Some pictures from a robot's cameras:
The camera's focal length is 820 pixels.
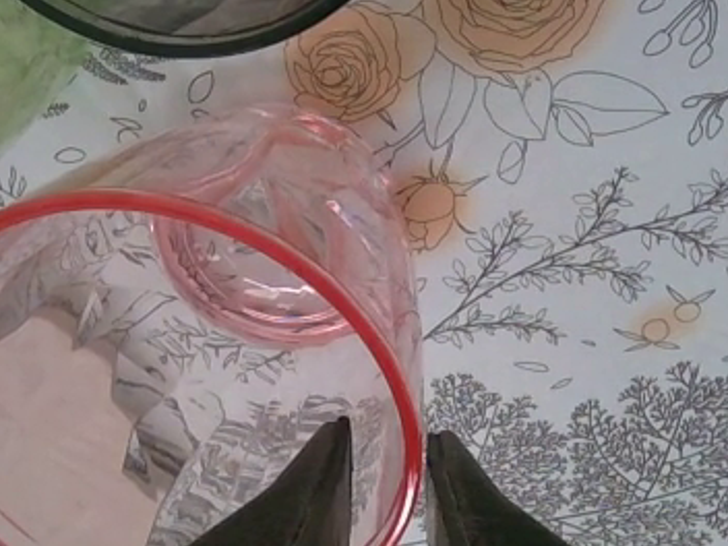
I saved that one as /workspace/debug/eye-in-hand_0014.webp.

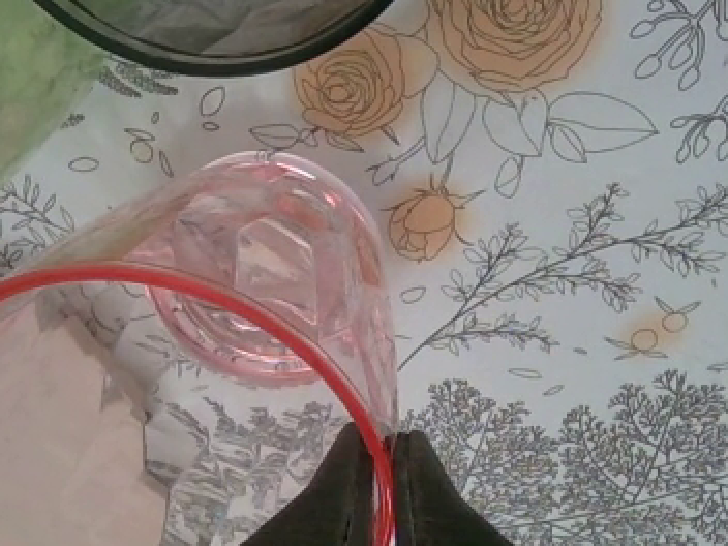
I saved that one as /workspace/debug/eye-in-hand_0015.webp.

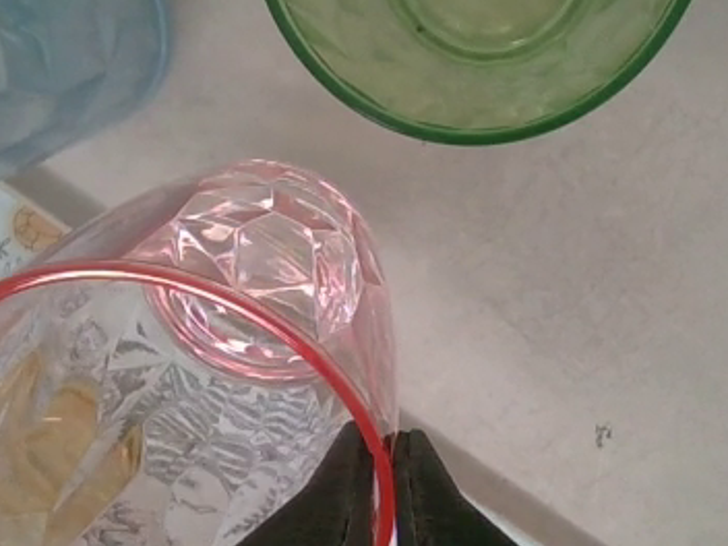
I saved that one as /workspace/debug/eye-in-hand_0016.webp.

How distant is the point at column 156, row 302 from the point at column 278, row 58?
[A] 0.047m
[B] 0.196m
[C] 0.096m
C
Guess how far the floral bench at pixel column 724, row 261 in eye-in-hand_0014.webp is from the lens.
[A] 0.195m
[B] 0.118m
A
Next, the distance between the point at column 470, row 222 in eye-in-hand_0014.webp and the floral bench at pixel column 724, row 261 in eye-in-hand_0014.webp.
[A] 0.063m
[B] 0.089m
A
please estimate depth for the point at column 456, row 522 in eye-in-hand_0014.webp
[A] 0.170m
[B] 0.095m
B
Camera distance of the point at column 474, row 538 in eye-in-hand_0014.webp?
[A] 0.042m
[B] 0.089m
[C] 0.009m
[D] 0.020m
B
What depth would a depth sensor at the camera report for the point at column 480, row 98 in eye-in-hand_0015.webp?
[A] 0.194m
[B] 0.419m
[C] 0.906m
A
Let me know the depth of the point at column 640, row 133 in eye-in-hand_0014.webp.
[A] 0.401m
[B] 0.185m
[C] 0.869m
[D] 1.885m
B
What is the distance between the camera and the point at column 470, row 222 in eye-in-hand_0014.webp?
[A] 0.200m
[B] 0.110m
A
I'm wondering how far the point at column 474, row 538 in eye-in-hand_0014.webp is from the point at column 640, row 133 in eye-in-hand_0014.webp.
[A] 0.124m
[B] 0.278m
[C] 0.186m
A
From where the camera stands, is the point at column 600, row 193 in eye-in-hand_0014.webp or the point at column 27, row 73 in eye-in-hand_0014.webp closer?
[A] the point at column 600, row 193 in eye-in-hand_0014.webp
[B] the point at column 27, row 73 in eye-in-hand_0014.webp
B
